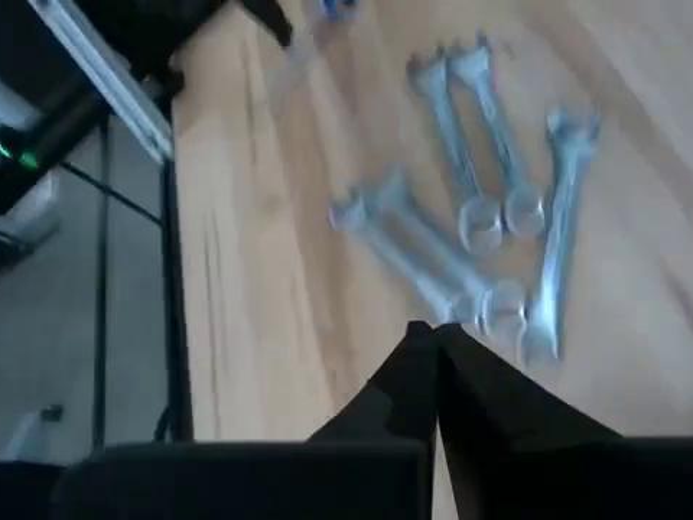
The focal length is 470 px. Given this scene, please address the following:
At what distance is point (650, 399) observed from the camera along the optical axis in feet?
0.481

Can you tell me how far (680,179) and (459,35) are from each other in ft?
0.450

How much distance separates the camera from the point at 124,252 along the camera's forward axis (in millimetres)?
1916

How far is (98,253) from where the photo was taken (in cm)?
203.7

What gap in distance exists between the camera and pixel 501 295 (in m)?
0.188

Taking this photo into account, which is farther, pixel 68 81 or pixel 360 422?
pixel 68 81

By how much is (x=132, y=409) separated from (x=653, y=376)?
170.3 centimetres

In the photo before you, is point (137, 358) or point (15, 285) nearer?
point (137, 358)

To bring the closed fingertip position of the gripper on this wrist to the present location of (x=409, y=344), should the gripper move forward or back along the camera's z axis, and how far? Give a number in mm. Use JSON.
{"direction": "back", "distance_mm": 19}

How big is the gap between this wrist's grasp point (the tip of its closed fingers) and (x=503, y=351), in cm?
8.7

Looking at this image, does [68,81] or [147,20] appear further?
[68,81]

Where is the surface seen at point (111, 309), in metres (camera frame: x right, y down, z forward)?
(-0.878, 0.188, 1.843)

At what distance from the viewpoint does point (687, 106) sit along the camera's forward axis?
0.165 m

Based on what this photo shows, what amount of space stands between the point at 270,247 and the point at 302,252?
0.026 meters

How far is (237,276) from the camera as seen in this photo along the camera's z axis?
291 mm

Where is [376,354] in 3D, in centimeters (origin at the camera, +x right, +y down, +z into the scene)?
(1.4, 4.4, 21.6)

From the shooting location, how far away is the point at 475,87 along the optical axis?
0.227 m

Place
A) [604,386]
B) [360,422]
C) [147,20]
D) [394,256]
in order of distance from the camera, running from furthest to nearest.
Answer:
1. [147,20]
2. [394,256]
3. [604,386]
4. [360,422]

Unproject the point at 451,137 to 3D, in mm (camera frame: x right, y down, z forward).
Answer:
(52, -60, 227)

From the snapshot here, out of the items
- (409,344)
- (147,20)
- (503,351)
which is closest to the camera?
(409,344)

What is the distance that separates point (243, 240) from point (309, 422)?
12.4 cm

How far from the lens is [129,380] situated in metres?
1.643

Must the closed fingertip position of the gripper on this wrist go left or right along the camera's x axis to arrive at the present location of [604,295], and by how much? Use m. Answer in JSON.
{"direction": "right", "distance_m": 0.074}

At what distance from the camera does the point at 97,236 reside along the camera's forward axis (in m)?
2.091

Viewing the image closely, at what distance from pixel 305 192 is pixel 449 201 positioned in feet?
0.312

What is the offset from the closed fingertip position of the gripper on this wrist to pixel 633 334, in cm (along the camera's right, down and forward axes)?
(8.0, 0.7, 4.8)

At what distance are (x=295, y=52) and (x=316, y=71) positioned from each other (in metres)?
0.029
